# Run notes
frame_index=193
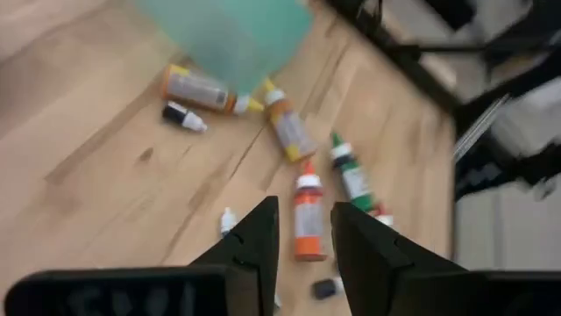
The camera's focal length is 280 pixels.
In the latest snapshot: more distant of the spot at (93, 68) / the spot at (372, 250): The spot at (93, 68)
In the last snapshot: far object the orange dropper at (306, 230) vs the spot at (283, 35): The spot at (283, 35)
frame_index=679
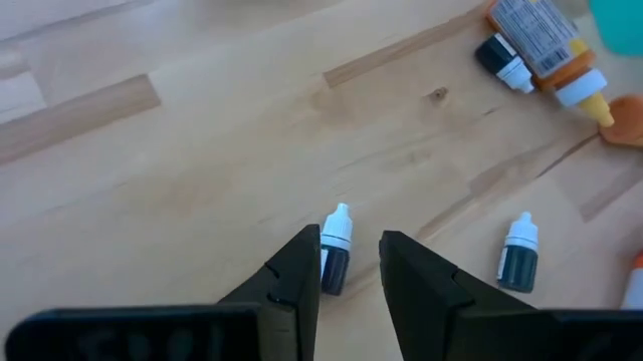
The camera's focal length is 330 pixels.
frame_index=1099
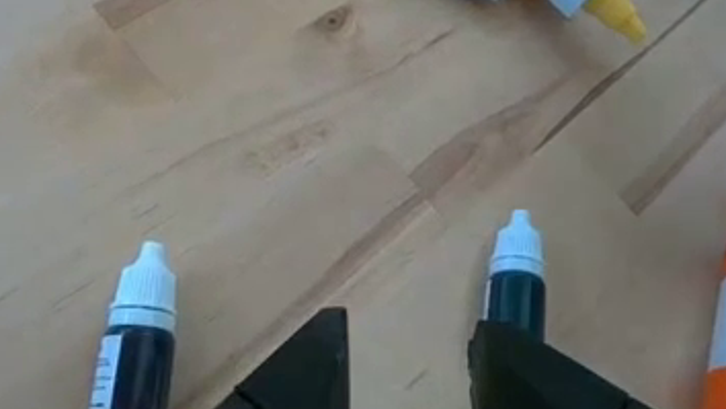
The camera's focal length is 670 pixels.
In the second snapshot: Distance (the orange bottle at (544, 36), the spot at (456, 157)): 10.4 cm
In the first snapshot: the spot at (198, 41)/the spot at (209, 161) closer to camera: The spot at (209, 161)
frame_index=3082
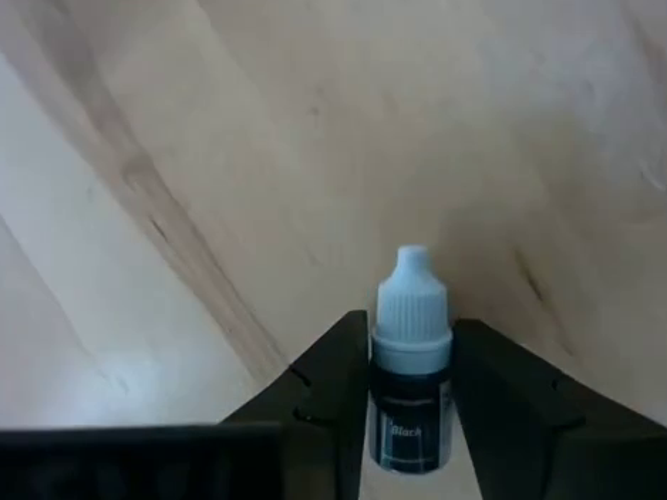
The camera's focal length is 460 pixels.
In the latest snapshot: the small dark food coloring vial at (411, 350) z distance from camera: 9.0 cm
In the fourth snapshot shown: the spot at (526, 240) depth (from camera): 9.2 cm
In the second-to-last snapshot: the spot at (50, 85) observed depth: 20.5 cm
